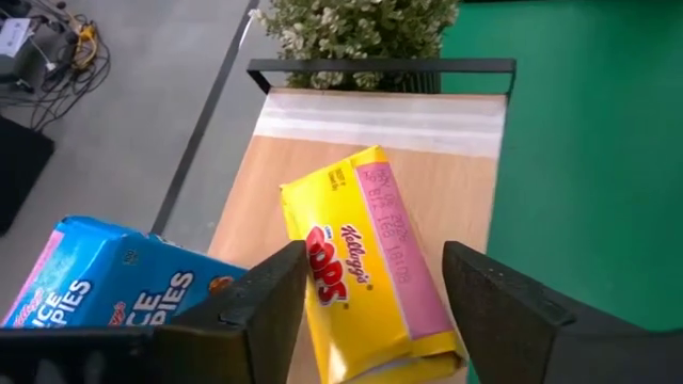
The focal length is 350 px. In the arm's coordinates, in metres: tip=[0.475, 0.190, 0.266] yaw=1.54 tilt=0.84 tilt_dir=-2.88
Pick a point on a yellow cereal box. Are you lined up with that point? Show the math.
Yellow cereal box: at (363, 261)
Spot straight below the gripper: (376, 255)
Error right in the image ≈ -0.002 m
Error up in the image ≈ -0.004 m
Image right, in the arm's axes = (cos(yaw), sin(yaw)) = (cos(1.54), sin(1.54)) = (0.031, 1.000)
Image up, in the arm's axes = (-sin(yaw), cos(yaw)) = (-1.000, 0.031)
Move = error right × image right + error up × image up = -0.002 × (0.031, 1.000) + (-0.004) × (-1.000, 0.031) = (0.004, -0.002) m
Goal = tip + move = (0.475, 0.190) + (0.004, -0.002) = (0.479, 0.188) m
Distance to move = √(0.004² + (-0.002)²) = 0.004 m
Lined up (within 0.02 m)? 0.004 < 0.02, so yes
